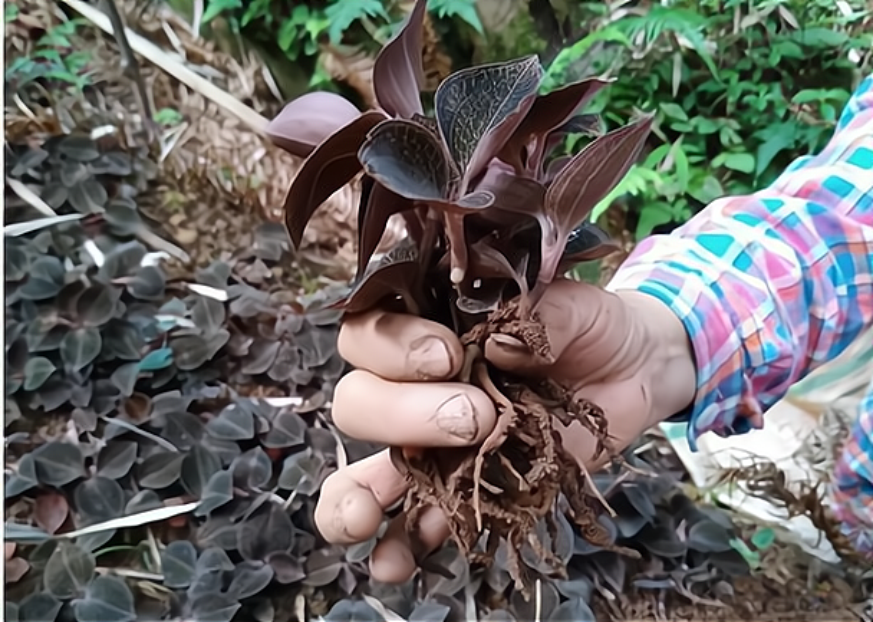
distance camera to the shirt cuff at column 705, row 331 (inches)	19
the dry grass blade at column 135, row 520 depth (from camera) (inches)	28
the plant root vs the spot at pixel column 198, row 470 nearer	plant root
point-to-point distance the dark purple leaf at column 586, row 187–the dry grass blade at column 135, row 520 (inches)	17
